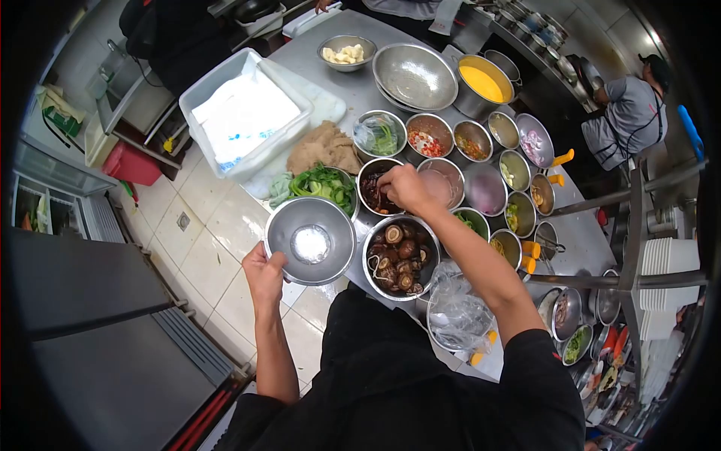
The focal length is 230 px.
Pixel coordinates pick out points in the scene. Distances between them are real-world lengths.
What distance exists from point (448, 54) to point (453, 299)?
1.454 metres

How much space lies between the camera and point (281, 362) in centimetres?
32.3

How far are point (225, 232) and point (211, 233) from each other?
97mm

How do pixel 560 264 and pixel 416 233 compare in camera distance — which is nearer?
pixel 416 233

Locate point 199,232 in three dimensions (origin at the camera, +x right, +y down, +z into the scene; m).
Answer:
(-1.033, 0.078, 1.201)

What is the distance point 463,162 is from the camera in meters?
0.567

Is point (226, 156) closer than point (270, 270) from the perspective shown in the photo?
No

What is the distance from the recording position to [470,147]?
1.929 feet

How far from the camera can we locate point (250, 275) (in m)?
0.322

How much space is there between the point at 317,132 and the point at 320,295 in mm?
1007

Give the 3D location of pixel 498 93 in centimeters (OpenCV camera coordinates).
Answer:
(42.9, -39.8, 55.1)

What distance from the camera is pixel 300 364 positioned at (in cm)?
116.4

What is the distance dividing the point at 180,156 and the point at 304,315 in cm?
137.8

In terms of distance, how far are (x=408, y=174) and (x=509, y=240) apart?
0.362 m

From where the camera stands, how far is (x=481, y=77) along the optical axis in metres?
0.557

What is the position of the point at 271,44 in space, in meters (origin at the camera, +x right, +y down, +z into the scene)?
(-0.609, -1.188, 1.132)

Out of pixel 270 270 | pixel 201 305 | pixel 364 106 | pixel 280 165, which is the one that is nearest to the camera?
pixel 270 270

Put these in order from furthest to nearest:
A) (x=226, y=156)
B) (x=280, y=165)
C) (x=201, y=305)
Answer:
1. (x=201, y=305)
2. (x=280, y=165)
3. (x=226, y=156)

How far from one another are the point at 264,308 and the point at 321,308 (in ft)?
3.381

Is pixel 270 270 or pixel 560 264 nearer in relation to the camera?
pixel 270 270

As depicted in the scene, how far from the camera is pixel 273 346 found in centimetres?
32.1

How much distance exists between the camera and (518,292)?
0.272m

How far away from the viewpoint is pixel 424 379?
0.832ft
